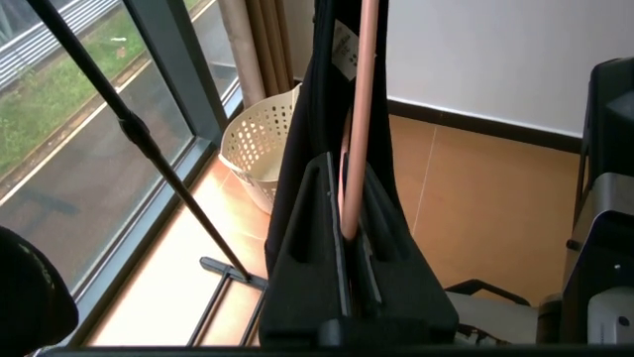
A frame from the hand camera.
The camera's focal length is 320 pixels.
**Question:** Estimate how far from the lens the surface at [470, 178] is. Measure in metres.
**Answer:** 1.37m

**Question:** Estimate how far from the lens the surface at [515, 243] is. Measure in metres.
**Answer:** 1.19m

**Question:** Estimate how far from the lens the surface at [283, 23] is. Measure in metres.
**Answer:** 1.26m

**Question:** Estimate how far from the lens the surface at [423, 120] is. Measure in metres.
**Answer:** 1.59m

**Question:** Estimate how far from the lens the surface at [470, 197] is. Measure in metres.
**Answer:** 1.32m

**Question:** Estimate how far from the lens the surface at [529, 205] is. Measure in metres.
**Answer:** 1.27m

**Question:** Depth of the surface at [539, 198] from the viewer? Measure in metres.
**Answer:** 1.28m

